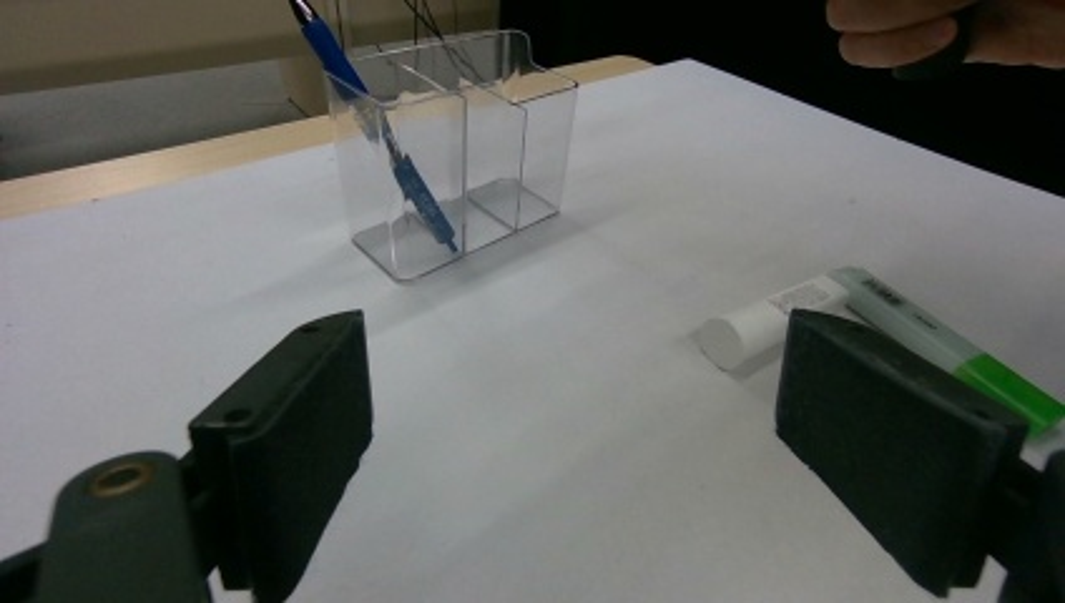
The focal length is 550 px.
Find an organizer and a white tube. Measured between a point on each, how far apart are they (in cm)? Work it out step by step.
Organizer: at (455, 121), depth ≈ 26.0 cm
White tube: at (744, 332), depth ≈ 25.6 cm
Offset in the image plane ≈ 16.9 cm
Depth offset = 26.0 - 25.6 = 0.4 cm
Straight-line distance = sqrt(offset in the image plane^2 + depth offset^2) = sqrt(16.9^2 + 0.4^2) = 16.9 cm
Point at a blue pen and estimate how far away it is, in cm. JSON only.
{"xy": [337, 69], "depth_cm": 25.8}
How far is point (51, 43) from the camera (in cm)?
118.9
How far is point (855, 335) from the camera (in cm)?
8.3
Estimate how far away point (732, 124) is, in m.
0.507
